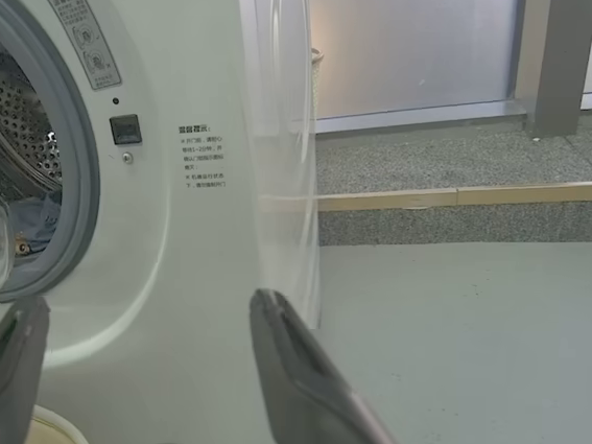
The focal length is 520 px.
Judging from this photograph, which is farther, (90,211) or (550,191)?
(550,191)

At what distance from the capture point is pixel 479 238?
1.167 meters

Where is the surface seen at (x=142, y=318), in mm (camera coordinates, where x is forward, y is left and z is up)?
(452, 138, -89)

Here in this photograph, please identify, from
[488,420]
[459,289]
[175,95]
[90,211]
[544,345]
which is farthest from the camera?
[459,289]

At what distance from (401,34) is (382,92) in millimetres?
138

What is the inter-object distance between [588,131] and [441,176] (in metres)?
0.372

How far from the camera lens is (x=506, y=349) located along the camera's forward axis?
2.943 ft

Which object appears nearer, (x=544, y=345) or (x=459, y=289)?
(x=544, y=345)

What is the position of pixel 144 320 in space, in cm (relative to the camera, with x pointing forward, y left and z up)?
(45.3, 13.6, -9.1)

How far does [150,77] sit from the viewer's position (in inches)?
13.84

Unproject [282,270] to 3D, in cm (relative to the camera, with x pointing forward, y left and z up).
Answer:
(50.6, 1.4, -4.6)

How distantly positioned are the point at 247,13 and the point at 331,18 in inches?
40.04

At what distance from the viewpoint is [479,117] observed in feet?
4.424

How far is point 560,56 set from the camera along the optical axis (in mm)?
1222

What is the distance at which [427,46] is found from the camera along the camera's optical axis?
133.0cm

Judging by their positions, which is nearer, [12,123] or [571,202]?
[12,123]

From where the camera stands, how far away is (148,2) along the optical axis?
330mm

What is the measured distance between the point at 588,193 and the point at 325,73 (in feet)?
2.004

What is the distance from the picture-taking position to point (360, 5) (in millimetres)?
1285

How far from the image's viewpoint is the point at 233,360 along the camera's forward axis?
467 mm

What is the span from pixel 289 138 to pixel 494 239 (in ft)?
2.458

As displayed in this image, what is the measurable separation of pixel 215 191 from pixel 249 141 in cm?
4.7

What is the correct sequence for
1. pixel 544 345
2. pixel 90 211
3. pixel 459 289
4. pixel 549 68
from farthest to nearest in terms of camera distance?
pixel 549 68
pixel 459 289
pixel 544 345
pixel 90 211
